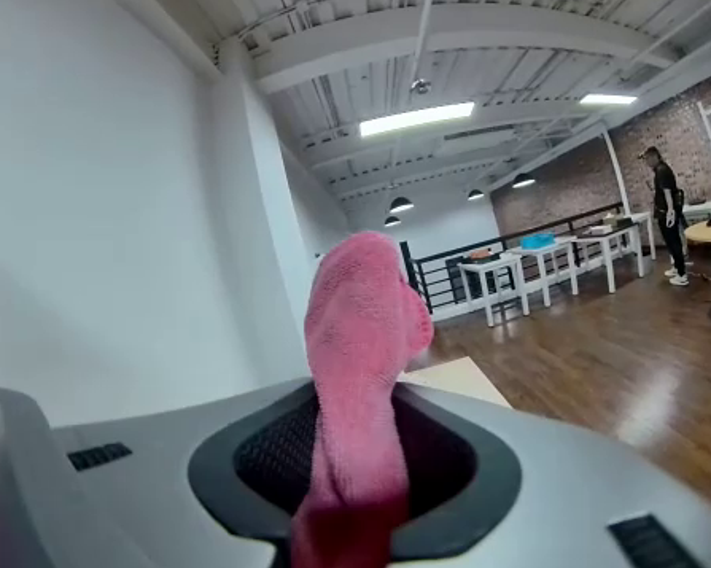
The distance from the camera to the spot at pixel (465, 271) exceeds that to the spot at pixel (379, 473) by 3.14 metres.
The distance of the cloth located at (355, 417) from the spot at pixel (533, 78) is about 4.00 metres.
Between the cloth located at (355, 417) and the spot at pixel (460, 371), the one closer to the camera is the cloth located at (355, 417).
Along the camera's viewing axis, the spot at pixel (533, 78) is 1.98 metres out.
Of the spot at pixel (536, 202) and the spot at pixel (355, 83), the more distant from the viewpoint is the spot at pixel (536, 202).
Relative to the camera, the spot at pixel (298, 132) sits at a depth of 2.66 metres.
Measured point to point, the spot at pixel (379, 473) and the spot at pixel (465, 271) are 3.51 metres apart.
